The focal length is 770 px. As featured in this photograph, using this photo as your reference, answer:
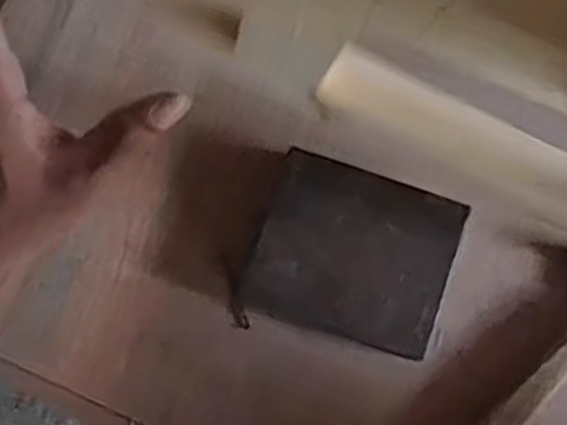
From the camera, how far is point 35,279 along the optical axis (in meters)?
0.68

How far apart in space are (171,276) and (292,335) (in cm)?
11.8

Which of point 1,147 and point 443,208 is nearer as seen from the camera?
point 1,147

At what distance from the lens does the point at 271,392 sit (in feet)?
2.13

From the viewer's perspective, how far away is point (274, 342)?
0.65 meters

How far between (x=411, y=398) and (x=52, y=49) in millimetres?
447

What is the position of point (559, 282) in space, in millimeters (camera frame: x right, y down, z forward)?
(233, 59, 654)

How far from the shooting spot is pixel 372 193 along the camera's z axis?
2.122 feet

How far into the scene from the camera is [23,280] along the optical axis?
67.6cm

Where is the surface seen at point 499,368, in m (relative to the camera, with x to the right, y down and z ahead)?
(0.181, 0.130, 0.648)

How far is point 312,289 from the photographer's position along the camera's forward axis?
0.64 meters

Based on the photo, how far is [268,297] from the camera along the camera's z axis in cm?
64.3

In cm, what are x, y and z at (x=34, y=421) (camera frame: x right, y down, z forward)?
(-47.4, 39.8, 146.3)

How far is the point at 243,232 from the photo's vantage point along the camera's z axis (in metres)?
0.66

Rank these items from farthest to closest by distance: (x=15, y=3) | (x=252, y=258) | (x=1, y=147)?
(x=15, y=3)
(x=252, y=258)
(x=1, y=147)

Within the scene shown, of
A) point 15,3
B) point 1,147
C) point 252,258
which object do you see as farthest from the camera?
point 15,3

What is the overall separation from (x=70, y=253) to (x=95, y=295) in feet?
0.14

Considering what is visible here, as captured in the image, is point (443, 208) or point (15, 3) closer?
point (443, 208)

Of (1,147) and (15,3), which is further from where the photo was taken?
(15,3)

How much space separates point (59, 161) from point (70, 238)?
37.4 centimetres

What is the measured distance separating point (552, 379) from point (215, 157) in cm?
33.5

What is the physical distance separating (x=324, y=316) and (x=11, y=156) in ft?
1.21

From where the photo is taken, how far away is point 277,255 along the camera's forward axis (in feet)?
2.10
